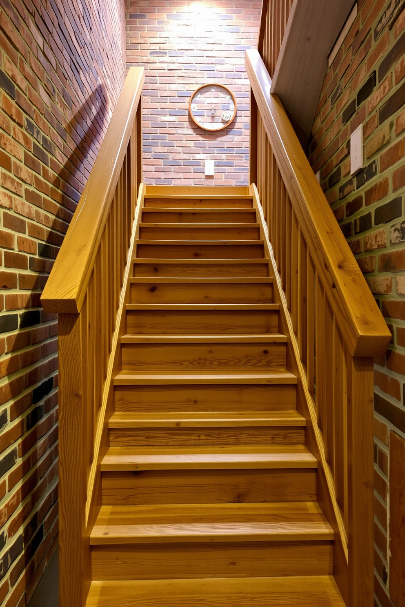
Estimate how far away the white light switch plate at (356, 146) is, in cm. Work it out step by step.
Edges: (356, 128), (356, 172)
Real span: about 15.3 cm
Span in pixels = 172 - 128 = 44 px
Focal length: about 390 px
Depth = focal length * real span / span in pixels = 390 * 15.3 / 44 = 135.6 cm
